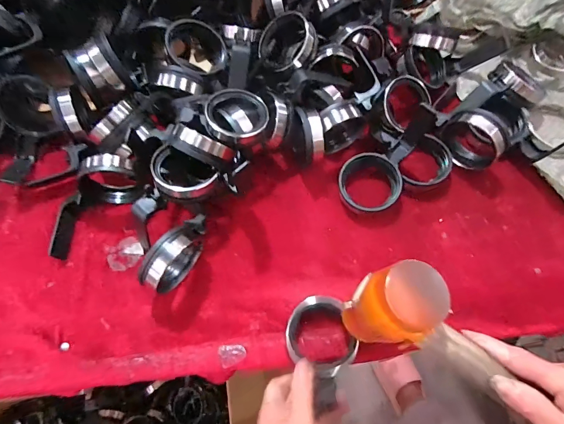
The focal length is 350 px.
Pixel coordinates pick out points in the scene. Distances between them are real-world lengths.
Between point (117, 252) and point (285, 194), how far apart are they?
20.9 centimetres

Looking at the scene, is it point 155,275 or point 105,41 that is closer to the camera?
point 155,275

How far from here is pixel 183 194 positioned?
1.191 ft

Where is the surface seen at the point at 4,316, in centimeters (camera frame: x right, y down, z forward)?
(-29.6, 11.2, 36.9)

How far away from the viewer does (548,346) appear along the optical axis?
70.2 centimetres

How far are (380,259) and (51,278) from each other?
370 mm

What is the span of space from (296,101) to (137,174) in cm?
19.9

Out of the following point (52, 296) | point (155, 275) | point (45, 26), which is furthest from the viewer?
point (45, 26)

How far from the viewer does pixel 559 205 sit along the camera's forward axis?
1.337 feet

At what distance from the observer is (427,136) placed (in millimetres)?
436

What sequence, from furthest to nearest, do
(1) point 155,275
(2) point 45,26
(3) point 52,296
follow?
(2) point 45,26
(3) point 52,296
(1) point 155,275

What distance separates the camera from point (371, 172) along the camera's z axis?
427mm

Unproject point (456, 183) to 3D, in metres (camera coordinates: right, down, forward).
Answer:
(0.215, -0.035, 0.426)

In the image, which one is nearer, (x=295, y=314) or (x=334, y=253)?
(x=295, y=314)

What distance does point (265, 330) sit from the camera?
0.362m

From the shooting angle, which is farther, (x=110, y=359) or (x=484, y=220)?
(x=484, y=220)

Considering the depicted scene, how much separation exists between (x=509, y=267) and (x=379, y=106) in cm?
23.5

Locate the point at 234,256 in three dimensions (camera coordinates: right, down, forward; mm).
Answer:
(-54, 51, 396)

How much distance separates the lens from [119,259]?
400mm

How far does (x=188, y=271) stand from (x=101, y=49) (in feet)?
0.860

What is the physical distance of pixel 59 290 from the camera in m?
0.383

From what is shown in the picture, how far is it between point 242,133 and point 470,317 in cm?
31.0

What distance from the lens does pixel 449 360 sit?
0.279 meters
